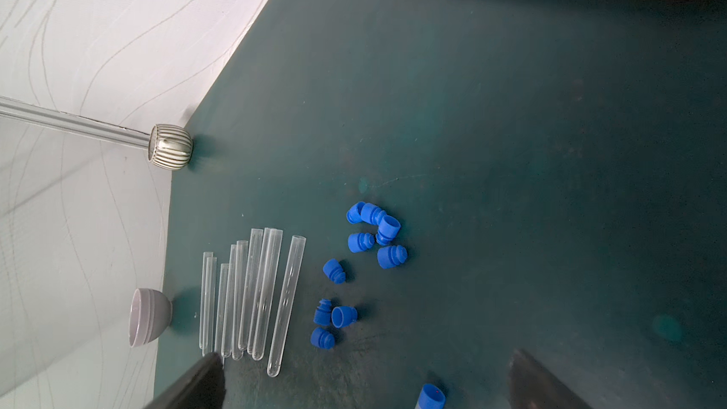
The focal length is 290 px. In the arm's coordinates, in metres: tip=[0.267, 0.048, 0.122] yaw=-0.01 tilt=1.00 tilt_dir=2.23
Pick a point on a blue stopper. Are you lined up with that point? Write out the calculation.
Blue stopper: at (390, 253)
Where the gripper would land if lowered vertically: (496, 332)
Error right in the picture ≈ -0.069 m
Error up in the picture ≈ 0.049 m
Picture right, in the arm's axes = (cos(yaw), sin(yaw)) = (cos(-0.01), sin(-0.01)) = (1.000, -0.010)
Picture up, in the arm's axes = (-sin(yaw), cos(yaw)) = (0.010, 1.000)
Move = error right · picture right + error up · picture up = -0.069 · (1.000, -0.010) + 0.049 · (0.010, 1.000) = (-0.069, 0.050) m
Target = tip + move = (0.267, 0.048) + (-0.069, 0.050) = (0.198, 0.098) m
Distance to move = √((-0.069)² + 0.050²) = 0.085 m
Lined up (within 0.02 m)? 0.085 ≥ 0.02, so no
